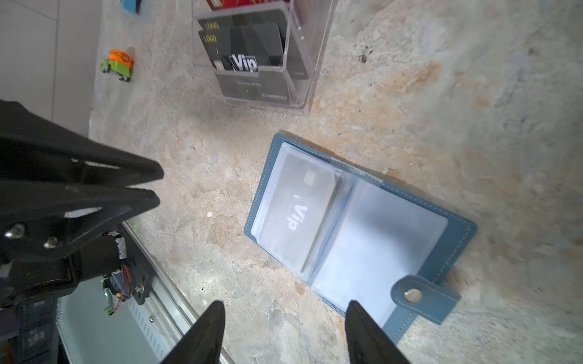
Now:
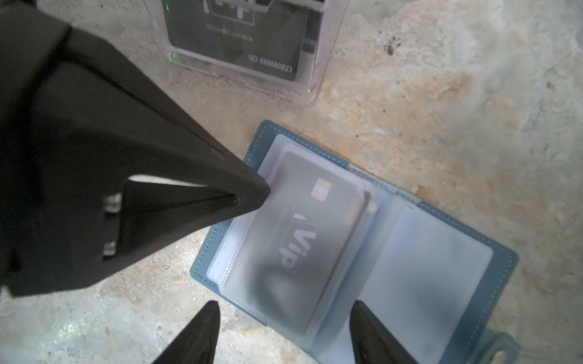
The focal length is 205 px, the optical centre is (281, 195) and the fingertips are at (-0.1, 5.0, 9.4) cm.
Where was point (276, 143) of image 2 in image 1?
[282, 148]
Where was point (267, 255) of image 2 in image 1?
[280, 221]
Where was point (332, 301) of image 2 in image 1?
[318, 252]
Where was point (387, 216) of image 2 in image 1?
[356, 193]
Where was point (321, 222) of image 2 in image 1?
[310, 199]
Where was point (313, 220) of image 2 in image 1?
[305, 198]
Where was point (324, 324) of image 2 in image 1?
[315, 267]
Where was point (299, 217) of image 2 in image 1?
[297, 196]
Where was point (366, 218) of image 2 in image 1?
[342, 196]
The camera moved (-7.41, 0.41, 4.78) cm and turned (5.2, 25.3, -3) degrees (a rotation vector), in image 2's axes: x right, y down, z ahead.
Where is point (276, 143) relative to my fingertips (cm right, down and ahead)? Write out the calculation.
Same point in image 1: (282, 148)
Lens distortion: small
Corrected for the turn = (282, 148) rotated by (-5.2, -25.3, 3) degrees = (188, 161)
Parallax in x = 188 - 276 = -88 px
Pixels from centre = 188 - 281 = -93 px
Depth = (focal length × move right - pixels from centre × move ahead) / parallax = (205 × (-7.41) - (-93) × 4.78) / (-88) = (-1519.05 - (-444.54)) / (-88) = -1074.51 / (-88) = 12.2 cm
Right of the camera ≈ -0.3 cm
Down from the camera ≈ -2.9 cm
Offset = (right, down, depth) - fingertips = (-0.3, -2.9, 12.2) - (-0.1, 5.0, 9.4) = (-0.2, -7.9, 2.8) cm
Between the fingers? no
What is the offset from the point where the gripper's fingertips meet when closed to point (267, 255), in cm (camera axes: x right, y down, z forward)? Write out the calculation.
Same point in image 1: (280, 221)
Lens distortion: small
Corrected for the turn = (280, 221) rotated by (-5.2, -25.3, 3) degrees = (180, 242)
Parallax in x = 180 - 267 = -87 px
Pixels from centre = 180 - 281 = -101 px
Depth = (focal length × move right - pixels from centre × move ahead) / parallax = (205 × (-7.41) - (-101) × 4.78) / (-87) = (-1519.05 - (-482.78)) / (-87) = -1036.27 / (-87) = 11.9 cm
Right of the camera ≈ -0.8 cm
Down from the camera ≈ 3.2 cm
Offset = (right, down, depth) - fingertips = (-0.8, 3.2, 11.9) - (-0.1, 5.0, 9.4) = (-0.7, -1.8, 2.5) cm
Between the fingers? no
